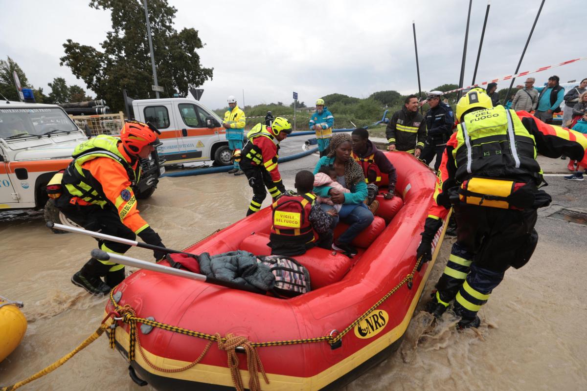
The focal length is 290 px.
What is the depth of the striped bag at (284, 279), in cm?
201.8
